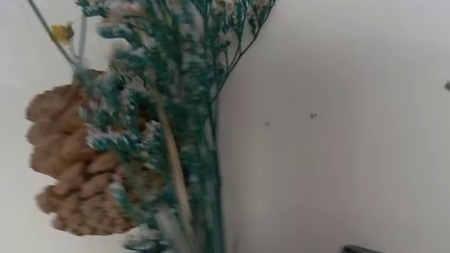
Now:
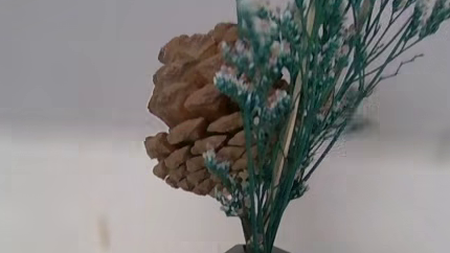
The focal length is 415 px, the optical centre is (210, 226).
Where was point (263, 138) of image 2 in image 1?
moved
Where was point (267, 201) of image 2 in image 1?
moved
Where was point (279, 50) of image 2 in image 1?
moved
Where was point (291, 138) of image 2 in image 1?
moved
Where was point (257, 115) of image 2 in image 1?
moved
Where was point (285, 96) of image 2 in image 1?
moved
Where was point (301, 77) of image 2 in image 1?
moved
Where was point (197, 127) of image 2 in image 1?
moved
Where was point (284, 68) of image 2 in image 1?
moved
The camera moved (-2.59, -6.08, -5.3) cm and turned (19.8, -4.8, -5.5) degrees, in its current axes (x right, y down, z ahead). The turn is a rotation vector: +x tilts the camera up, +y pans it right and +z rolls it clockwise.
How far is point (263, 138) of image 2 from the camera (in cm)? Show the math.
Same point in image 1: it moved, so can't triangulate
Depth by eye ≈ 8.9 cm
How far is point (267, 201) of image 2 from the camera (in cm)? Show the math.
Same point in image 1: it moved, so can't triangulate
Depth by eye ≈ 8.5 cm
